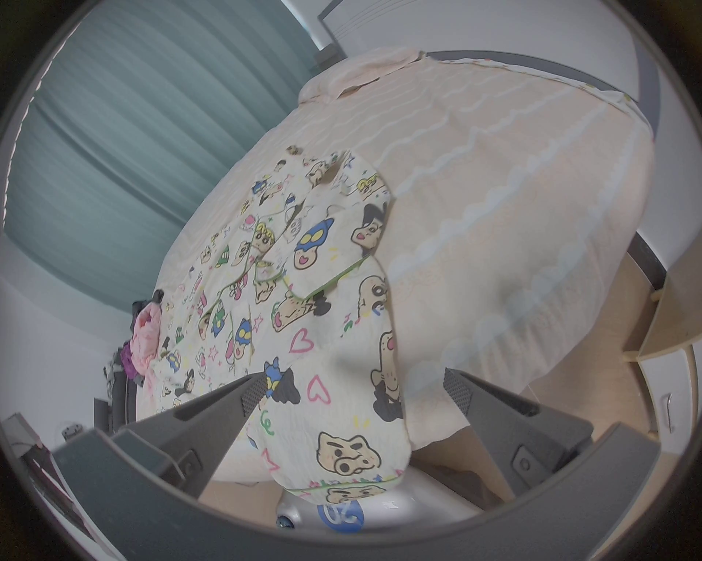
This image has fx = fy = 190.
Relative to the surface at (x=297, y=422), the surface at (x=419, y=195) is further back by 2.1 in.
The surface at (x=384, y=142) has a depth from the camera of 9.4 in.
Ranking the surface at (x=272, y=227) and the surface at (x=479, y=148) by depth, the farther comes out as the surface at (x=272, y=227).
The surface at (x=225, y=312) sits 9.5 in from the camera.
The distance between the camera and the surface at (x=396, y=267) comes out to 5.9 in.
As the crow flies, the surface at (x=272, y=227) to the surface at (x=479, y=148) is 11.4 in.
